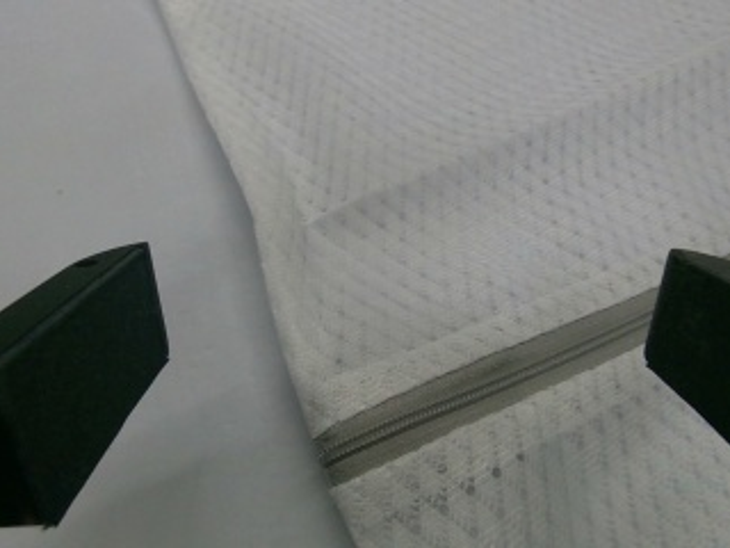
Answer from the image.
Work out how far the zip at <573, 343> is from the camera's viewpoint. (in cm)
Answer: That's 13.0 cm.
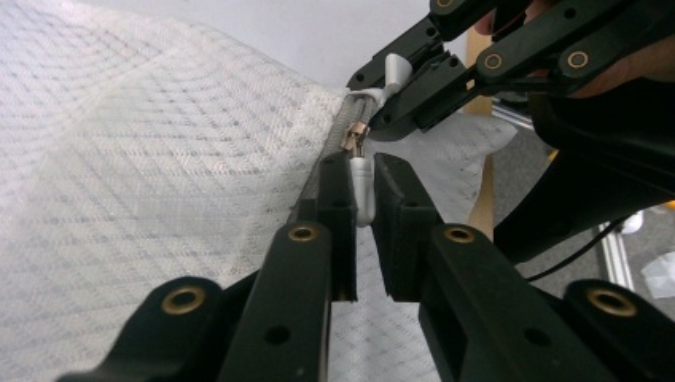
Work out how far point <408, 226> is from the camera's viewpoint. (in cm)
Answer: That's 7.9 cm.
